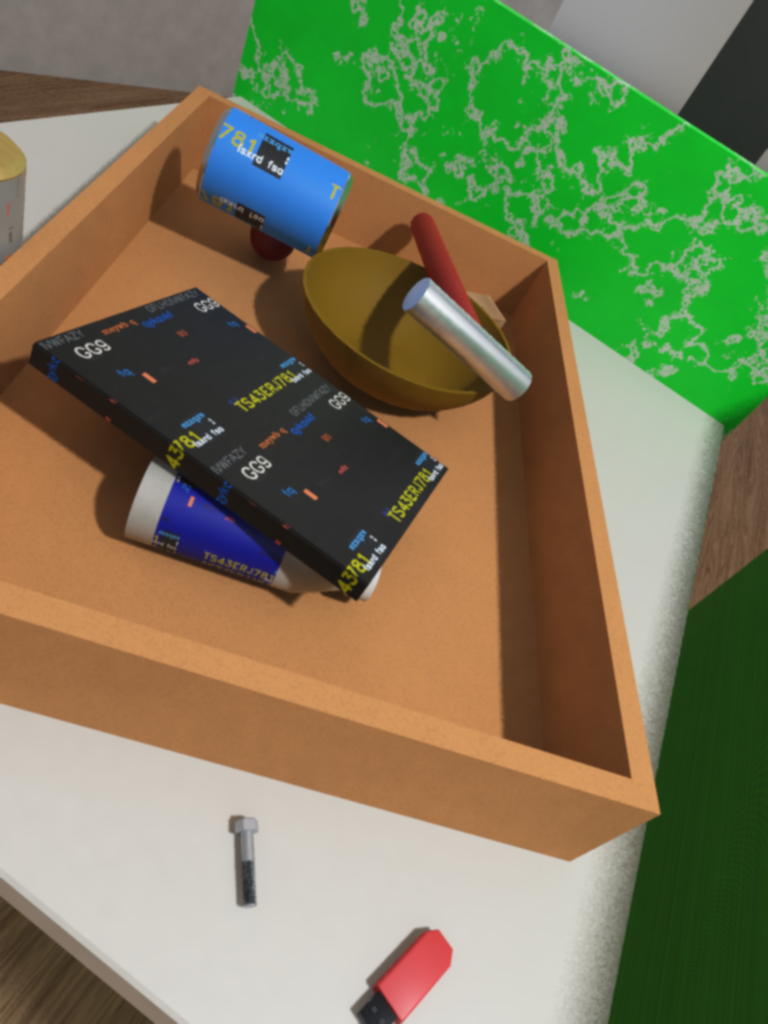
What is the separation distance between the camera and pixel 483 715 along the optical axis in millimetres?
416

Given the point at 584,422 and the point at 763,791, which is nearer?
the point at 584,422

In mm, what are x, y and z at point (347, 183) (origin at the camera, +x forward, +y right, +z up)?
(557, -29, 262)

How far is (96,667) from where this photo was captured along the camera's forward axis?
0.939 ft

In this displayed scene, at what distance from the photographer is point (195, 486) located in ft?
1.236

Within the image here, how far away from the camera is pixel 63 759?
1.022 ft

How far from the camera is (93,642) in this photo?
0.897ft

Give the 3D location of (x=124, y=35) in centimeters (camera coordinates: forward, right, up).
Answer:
(278.7, -103.6, 190.2)

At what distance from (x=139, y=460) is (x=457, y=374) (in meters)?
0.305

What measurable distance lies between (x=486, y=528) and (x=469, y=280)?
359mm

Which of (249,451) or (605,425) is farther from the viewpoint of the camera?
(605,425)

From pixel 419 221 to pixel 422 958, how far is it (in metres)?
0.612

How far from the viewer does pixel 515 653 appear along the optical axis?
1.505 feet

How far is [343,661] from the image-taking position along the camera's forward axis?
1.315 ft

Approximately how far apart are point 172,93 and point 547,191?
2.929 m

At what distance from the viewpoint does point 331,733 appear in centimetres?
30.6

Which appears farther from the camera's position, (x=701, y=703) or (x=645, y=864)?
(x=701, y=703)

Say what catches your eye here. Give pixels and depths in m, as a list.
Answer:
- book (250, 430): 0.402 m
- bowl (385, 331): 0.646 m
